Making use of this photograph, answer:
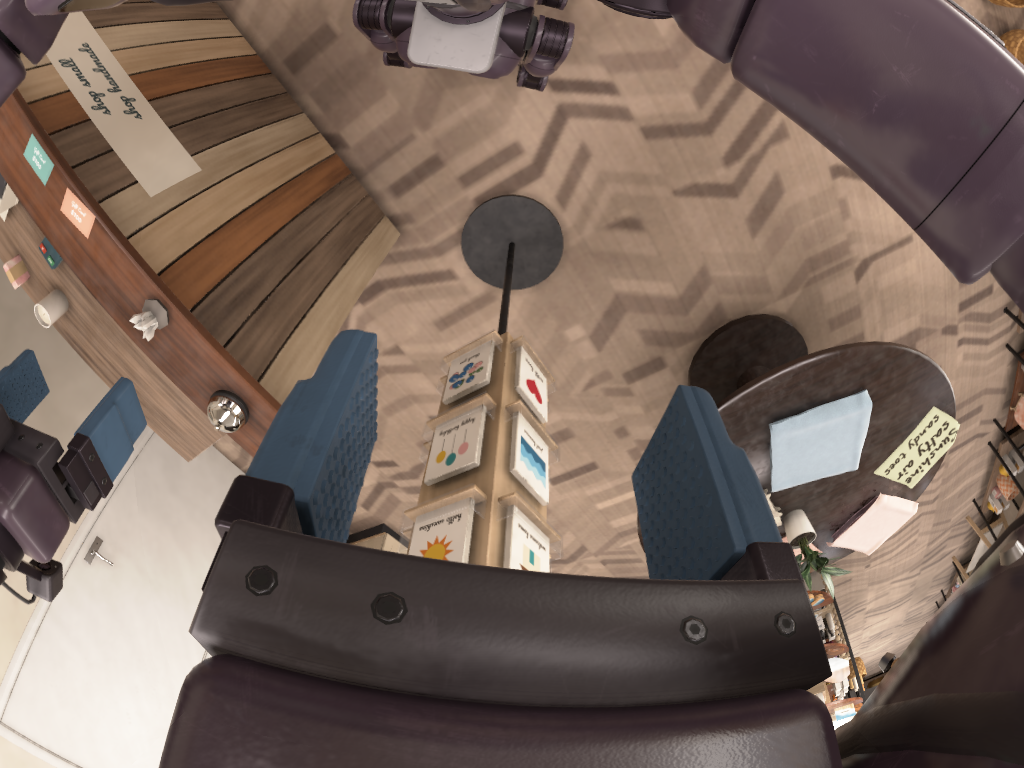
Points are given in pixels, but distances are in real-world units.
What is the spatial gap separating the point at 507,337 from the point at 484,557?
534 millimetres

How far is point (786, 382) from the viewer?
1.16 meters

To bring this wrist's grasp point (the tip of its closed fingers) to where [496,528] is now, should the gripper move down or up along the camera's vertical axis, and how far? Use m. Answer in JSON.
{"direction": "down", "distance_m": 0.197}

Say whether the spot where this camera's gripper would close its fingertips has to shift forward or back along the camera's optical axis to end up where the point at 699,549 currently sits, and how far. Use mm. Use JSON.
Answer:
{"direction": "back", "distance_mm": 36}

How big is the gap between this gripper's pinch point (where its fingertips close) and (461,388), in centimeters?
82.1

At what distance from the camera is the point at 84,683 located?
1260mm

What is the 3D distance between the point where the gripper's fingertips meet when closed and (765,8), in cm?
21.6

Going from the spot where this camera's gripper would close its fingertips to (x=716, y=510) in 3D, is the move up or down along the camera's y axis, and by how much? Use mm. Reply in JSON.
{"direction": "down", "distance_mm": 19}

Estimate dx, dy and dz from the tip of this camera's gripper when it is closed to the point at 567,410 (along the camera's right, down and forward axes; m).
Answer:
(0.256, 0.115, 2.118)

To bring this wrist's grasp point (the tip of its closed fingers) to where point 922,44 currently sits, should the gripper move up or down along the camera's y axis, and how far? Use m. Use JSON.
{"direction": "up", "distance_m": 0.144}

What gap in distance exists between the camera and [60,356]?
1773 millimetres

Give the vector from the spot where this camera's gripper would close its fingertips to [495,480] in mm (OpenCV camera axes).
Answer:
(-27, 138, 594)

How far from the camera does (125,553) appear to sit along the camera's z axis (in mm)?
1774

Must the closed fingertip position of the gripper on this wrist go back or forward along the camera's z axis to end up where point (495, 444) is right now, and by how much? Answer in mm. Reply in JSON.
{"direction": "forward", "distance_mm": 655}

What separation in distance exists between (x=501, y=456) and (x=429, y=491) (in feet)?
0.46

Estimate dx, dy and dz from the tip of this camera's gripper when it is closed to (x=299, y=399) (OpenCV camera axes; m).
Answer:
(-0.045, -0.005, -0.039)

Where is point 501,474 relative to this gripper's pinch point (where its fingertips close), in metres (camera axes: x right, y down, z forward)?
(-0.018, 0.133, 0.619)

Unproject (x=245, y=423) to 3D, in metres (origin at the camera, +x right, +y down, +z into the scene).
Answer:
(-0.492, 0.073, 0.803)

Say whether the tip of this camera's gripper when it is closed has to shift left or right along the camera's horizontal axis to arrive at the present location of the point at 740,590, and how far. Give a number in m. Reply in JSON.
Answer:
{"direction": "right", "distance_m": 0.035}
